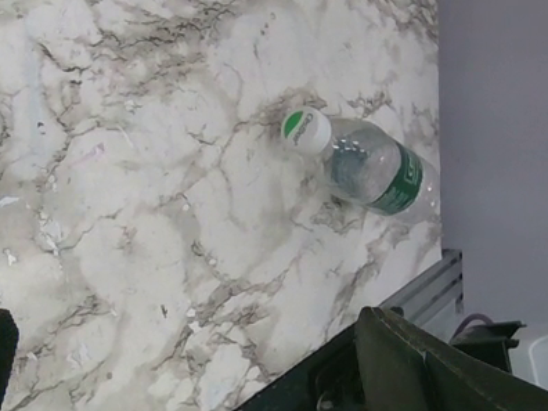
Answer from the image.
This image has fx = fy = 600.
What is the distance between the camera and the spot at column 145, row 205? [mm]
About 342mm from the camera.
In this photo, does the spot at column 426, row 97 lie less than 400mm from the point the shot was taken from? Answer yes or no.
no
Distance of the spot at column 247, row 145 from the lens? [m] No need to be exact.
0.43m or so.
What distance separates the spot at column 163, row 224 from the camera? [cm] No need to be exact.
Around 36cm.
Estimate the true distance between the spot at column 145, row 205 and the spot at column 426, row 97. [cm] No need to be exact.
~48cm
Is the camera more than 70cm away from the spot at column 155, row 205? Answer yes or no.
no
